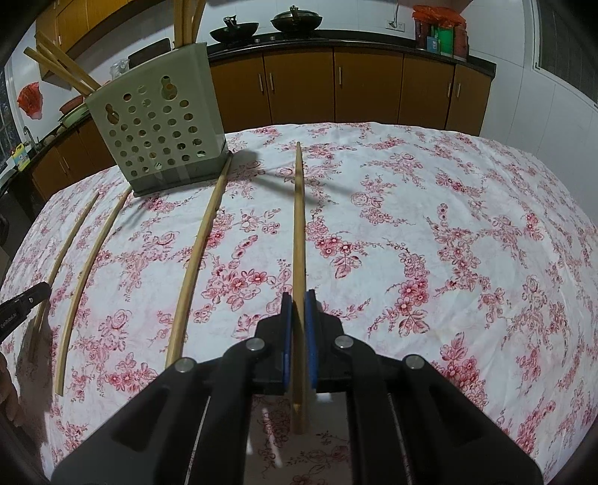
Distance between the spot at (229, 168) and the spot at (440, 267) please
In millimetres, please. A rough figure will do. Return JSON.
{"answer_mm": 230}

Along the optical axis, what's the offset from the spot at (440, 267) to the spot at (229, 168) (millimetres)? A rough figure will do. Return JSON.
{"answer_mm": 102}

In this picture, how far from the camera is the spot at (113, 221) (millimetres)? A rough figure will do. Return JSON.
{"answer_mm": 204}

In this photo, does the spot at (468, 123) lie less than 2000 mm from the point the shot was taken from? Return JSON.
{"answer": true}

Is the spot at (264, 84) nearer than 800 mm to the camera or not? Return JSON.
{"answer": false}

